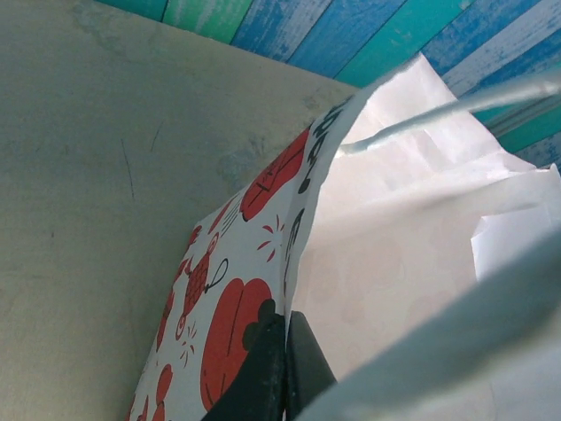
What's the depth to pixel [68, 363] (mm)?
260 millimetres
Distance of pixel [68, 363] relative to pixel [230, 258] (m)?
0.198 metres
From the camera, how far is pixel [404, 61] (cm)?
57.5 centimetres
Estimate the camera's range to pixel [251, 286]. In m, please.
0.124 metres
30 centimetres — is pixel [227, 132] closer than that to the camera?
no
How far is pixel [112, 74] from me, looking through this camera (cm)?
36.1 centimetres
